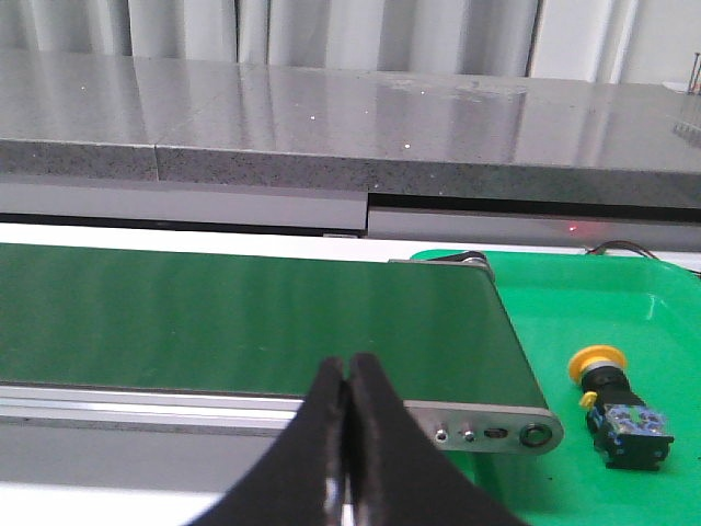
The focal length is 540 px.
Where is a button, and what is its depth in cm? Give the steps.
Location: (616, 407)
Endpoints: (591, 346), (646, 470)
Apparent size = √((646 - 591)² + (470 - 346)²) = 136 px
True size ≈ 8.4 cm
Depth = focal length · true size / apparent size = 540 · 8.4 / 136 = 33.4 cm
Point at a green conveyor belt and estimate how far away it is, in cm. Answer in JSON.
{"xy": [252, 318], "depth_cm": 33.3}
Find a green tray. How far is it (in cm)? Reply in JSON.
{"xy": [613, 307], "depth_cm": 49.8}
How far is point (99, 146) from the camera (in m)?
0.558
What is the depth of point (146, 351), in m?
0.299
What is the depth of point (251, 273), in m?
0.383
